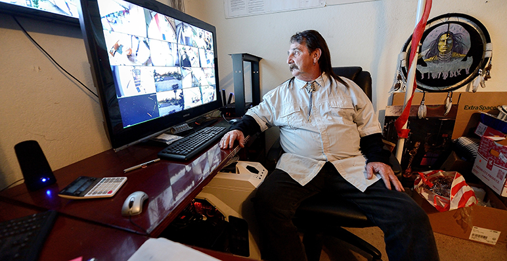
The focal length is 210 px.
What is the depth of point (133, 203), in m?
0.545
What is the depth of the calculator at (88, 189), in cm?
65.4
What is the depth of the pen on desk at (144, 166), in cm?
81.3
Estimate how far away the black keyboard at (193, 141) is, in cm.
98.6
